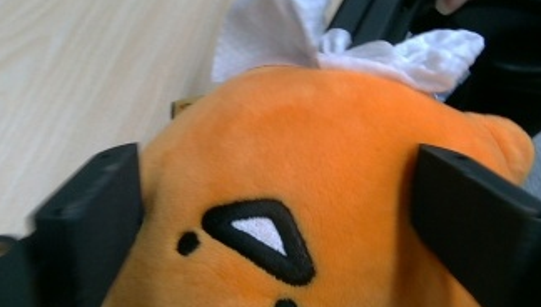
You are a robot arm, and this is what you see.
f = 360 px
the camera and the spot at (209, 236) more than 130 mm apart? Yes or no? No.
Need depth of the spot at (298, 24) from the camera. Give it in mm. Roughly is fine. 125 mm.
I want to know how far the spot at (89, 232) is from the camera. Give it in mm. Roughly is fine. 63 mm.
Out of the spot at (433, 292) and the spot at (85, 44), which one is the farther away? The spot at (85, 44).
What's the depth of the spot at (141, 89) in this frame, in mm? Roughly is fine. 223 mm.
